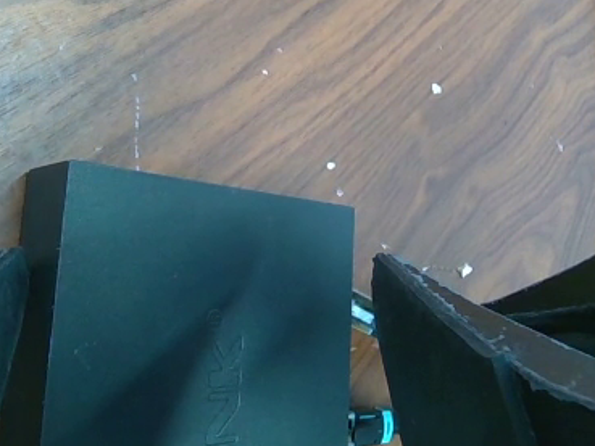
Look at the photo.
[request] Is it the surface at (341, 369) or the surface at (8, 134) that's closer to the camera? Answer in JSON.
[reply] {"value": "surface at (8, 134)"}
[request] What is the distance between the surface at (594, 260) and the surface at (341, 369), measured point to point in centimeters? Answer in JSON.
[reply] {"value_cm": 7.8}
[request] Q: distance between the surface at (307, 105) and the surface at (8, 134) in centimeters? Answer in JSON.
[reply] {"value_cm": 11.1}
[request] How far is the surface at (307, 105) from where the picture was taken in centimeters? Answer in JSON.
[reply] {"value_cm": 23.0}
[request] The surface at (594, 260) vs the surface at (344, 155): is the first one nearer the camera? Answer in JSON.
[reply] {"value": true}
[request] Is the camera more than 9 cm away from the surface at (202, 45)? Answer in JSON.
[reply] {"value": true}
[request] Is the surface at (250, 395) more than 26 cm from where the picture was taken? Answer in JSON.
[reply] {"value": false}
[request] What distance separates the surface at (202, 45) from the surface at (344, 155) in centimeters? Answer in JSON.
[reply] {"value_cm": 7.3}
